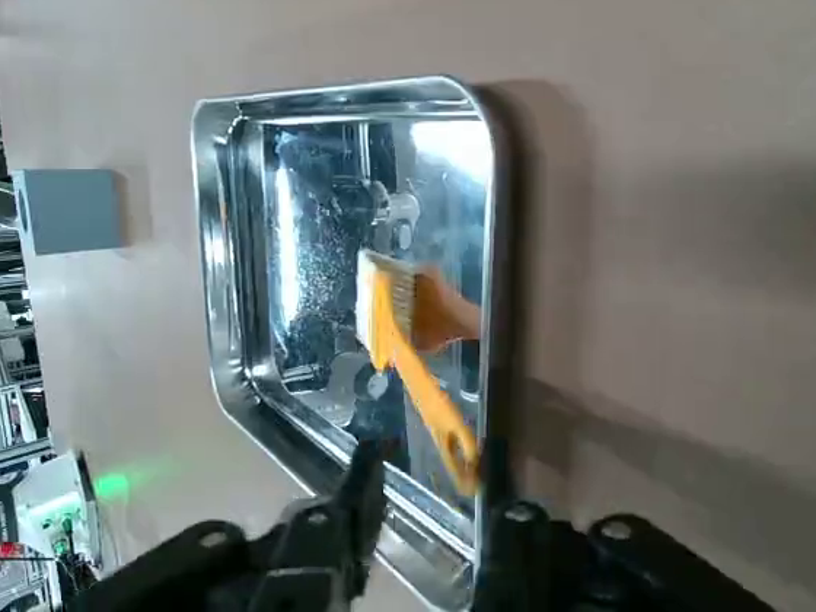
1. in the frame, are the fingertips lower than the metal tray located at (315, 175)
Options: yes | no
yes
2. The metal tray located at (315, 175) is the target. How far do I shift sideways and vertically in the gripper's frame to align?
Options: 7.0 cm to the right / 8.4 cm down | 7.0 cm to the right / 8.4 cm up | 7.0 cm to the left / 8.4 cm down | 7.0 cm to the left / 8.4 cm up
7.0 cm to the left / 8.4 cm up
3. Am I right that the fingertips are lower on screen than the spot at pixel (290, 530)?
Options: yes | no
no
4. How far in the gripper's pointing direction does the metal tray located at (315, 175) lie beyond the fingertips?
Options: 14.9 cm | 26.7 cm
14.9 cm
